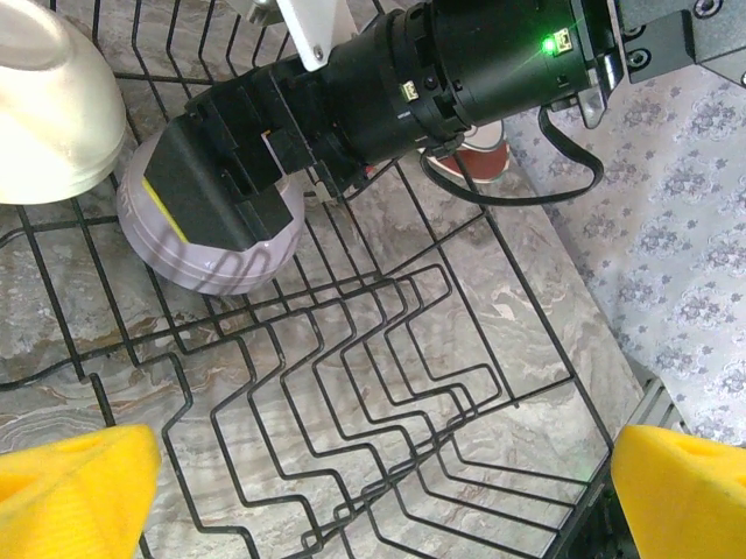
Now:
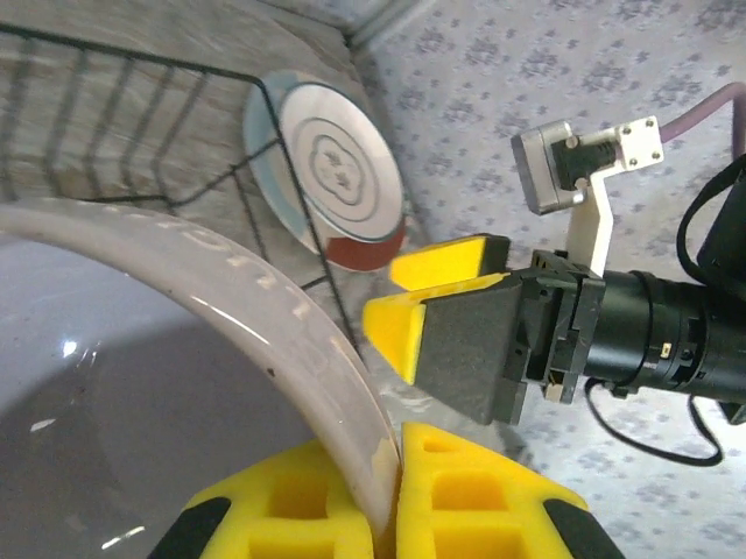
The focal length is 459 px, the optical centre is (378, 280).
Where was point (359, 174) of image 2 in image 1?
hidden
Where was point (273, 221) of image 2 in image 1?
hidden
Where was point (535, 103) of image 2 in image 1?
hidden
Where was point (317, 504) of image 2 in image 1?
on the gripper
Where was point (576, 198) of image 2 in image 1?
moved
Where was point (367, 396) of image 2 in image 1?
moved
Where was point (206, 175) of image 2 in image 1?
hidden
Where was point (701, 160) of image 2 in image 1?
out of view
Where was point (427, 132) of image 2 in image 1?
hidden
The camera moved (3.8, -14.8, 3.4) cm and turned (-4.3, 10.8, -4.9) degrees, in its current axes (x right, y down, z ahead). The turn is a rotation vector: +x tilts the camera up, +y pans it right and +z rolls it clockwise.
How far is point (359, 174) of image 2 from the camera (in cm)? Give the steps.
Same point in image 1: hidden, so can't triangulate
Depth by eye ≈ 57.1 cm
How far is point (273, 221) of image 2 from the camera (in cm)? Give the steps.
Same point in image 1: hidden, so can't triangulate
Depth by eye ≈ 46.9 cm
